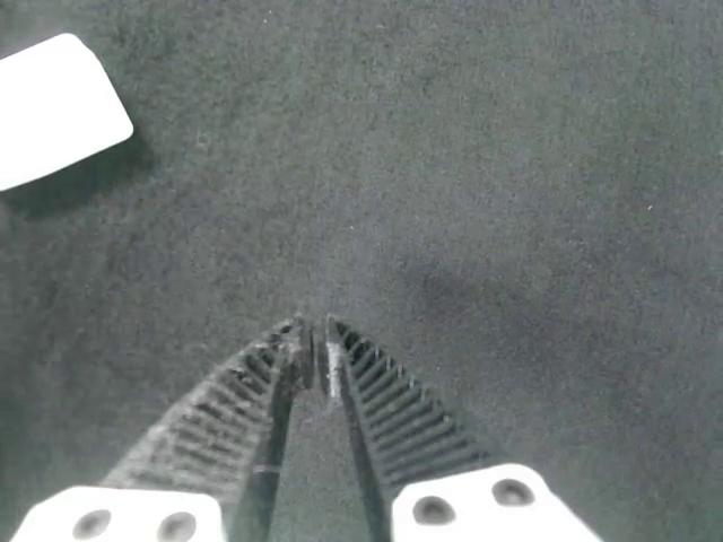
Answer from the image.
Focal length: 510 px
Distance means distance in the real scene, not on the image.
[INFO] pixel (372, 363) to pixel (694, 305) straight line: 15 centimeters.
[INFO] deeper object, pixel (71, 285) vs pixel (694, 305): Pixel (694, 305).
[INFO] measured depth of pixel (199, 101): 18 centimeters.
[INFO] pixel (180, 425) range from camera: 9 centimeters.
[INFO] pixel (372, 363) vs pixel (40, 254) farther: Pixel (40, 254).
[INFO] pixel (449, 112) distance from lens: 19 centimeters.
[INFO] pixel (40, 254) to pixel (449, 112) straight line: 15 centimeters.
